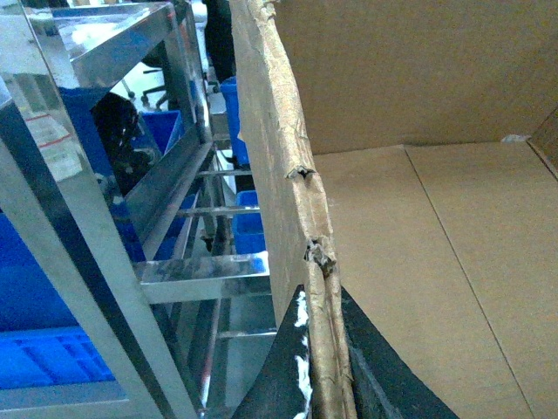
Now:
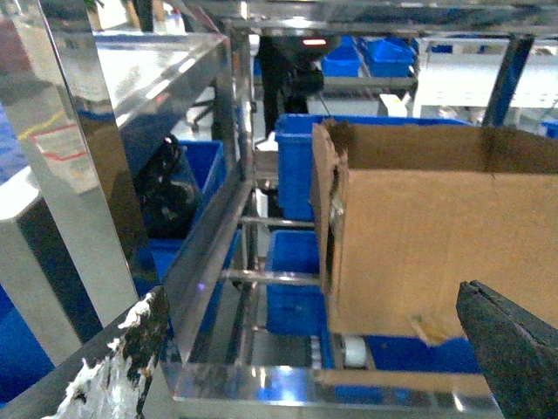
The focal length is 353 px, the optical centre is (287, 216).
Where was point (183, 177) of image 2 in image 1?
[145, 143]
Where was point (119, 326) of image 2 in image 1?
on the gripper
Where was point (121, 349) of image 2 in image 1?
on the gripper
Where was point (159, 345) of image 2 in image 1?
on the gripper
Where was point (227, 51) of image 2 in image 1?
[174, 16]
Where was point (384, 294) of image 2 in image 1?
hidden
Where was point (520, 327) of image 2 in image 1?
on the gripper
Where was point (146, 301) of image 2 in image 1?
on the gripper
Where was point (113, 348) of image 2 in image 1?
on the gripper
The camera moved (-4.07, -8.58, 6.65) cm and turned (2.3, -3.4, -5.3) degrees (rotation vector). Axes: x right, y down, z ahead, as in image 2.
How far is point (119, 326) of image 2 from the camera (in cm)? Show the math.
In image 1: it moves with the camera, so can't triangulate
Depth ≈ 7.8 cm
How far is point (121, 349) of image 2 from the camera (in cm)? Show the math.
In image 1: it moves with the camera, so can't triangulate
Depth ≈ 7.4 cm
